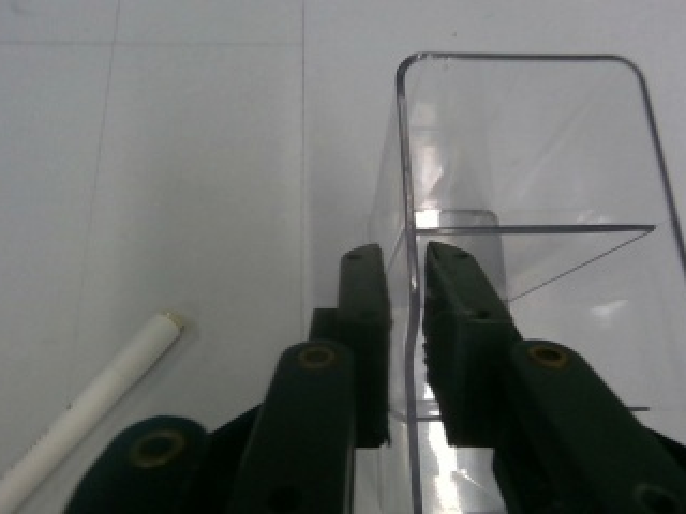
Query: What distance separates the box located at 541,215 from the camera?
[a] 13.6 cm
[b] 20.8 cm
[c] 31.7 cm
Result: b
Query: From the camera, how far is point 515,251?
[a] 31.6 cm
[b] 20.2 cm
[c] 49.6 cm
[d] 12.8 cm
Result: b
Query: Estimate how far the box located at 541,215 lies from point 189,395 in the physical scene.
[a] 27.6 cm
[b] 16.9 cm
Result: b
